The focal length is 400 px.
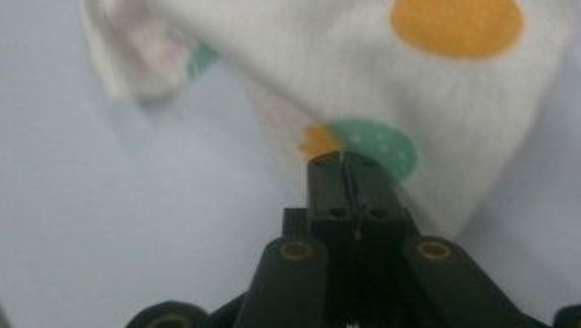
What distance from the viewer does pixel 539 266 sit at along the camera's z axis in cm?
10.9

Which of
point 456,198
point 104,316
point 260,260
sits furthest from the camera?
point 104,316

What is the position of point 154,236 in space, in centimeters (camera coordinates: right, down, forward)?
(-4.3, 2.3, 12.6)

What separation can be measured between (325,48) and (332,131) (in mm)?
28

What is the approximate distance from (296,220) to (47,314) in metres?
0.090

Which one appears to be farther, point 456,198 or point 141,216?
point 141,216

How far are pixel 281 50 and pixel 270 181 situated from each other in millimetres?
40

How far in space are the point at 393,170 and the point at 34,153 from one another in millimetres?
122

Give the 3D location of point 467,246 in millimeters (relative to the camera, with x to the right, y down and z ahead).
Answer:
(45, 21, 101)

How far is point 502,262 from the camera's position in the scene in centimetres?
11.2

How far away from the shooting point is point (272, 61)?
12.0cm

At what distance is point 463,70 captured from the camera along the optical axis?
114 mm

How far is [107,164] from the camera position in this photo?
13.6cm

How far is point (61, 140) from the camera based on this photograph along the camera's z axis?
141 millimetres

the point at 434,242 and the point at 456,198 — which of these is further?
the point at 456,198

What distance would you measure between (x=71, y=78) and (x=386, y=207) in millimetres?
127

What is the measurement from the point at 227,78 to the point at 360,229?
0.076 m

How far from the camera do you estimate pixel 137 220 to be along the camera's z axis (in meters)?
0.129

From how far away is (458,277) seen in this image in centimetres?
6.3

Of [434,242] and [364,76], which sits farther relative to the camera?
[364,76]

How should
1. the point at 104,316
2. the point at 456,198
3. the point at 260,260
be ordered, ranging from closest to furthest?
the point at 260,260, the point at 456,198, the point at 104,316

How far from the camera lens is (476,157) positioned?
0.338 feet

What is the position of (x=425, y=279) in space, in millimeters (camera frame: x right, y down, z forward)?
(22, 18, 64)
